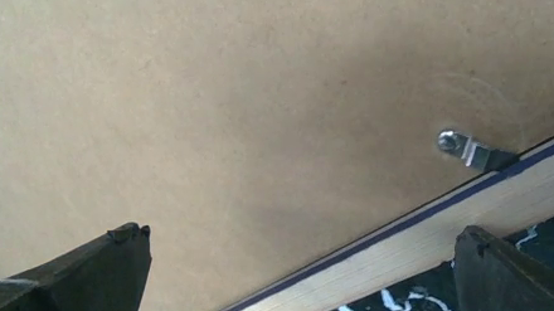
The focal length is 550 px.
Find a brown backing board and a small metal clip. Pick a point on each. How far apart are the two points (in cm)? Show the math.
Brown backing board: at (178, 48), depth ≈ 18.2 cm
Small metal clip: at (482, 158), depth ≈ 15.6 cm
Offset in the image plane ≈ 10.1 cm
Depth offset = 18.2 - 15.6 = 2.6 cm
Straight-line distance = √(offset in the image plane² + depth offset²) = √(10.1² + 2.6²) = 10.4 cm
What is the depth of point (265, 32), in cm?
16.5
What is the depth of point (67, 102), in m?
0.219
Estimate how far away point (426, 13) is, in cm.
14.2
